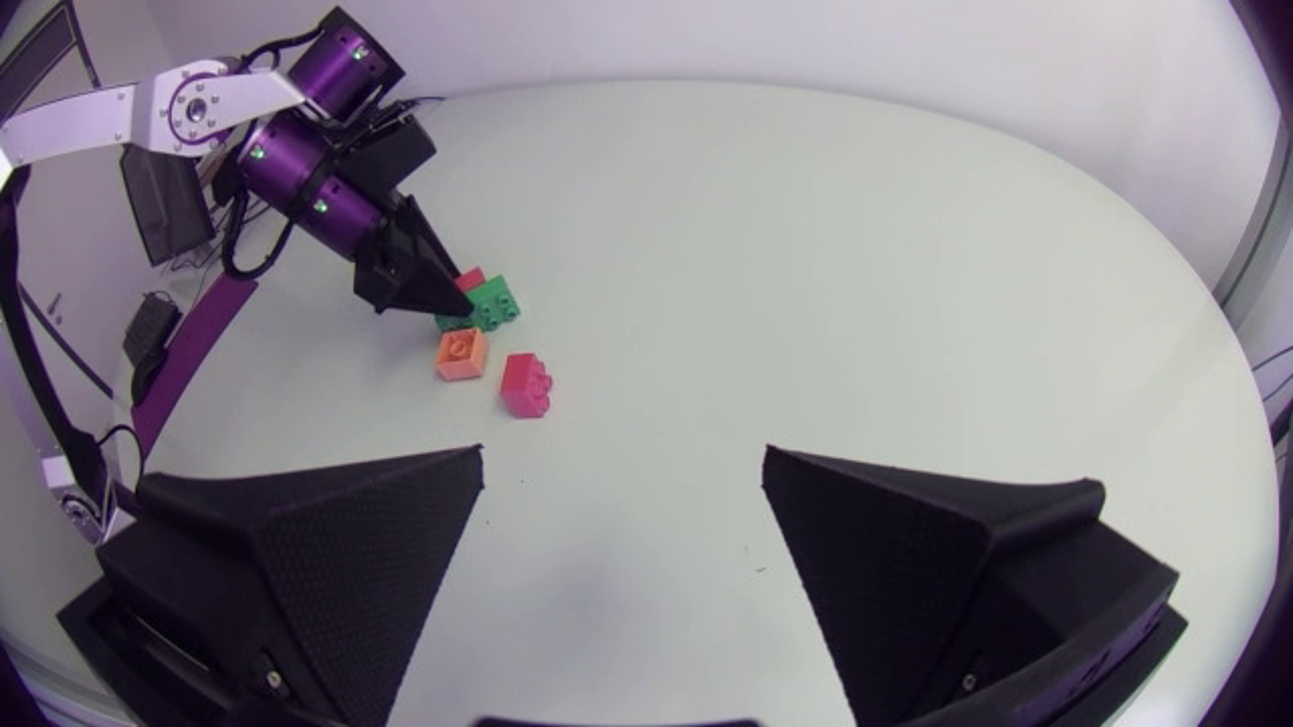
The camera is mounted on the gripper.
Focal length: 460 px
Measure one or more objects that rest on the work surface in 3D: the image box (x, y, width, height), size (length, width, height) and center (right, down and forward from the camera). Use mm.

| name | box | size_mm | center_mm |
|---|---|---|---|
| pink toy brick | [501, 353, 53, 65] | [33, 24, 28] | [-77, 17, 295] |
| pink toy brick | [434, 327, 55, 53] | [41, 30, 20] | [-135, -4, 327] |

